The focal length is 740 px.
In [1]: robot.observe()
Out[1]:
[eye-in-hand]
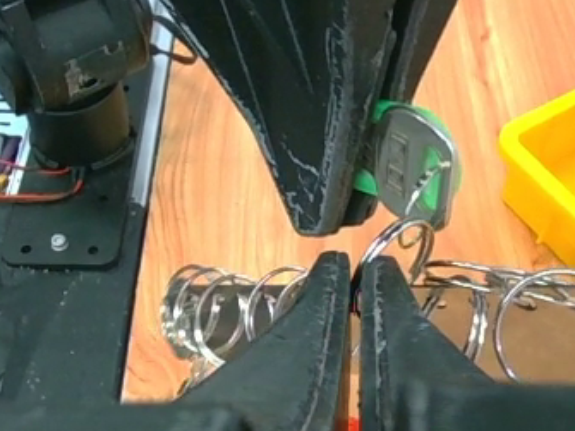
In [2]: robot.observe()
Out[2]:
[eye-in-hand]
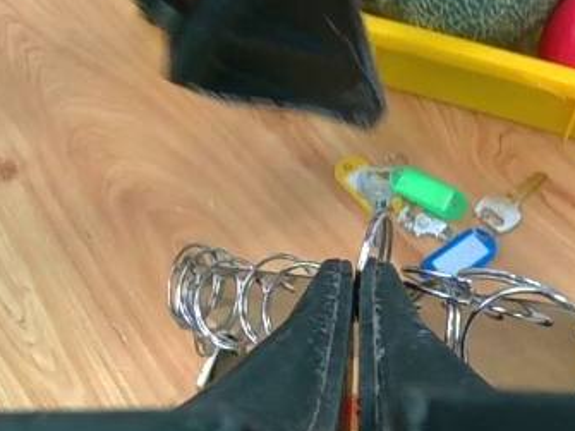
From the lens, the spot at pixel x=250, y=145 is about 0.453 m away.
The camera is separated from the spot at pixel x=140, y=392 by 0.377 m.
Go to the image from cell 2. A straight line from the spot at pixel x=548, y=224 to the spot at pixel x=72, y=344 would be 0.267 m long.
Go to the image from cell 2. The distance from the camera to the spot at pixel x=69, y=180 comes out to 0.446 m.
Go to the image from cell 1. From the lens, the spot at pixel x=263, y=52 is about 0.157 m away.
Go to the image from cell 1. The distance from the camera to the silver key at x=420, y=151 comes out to 0.145 m.
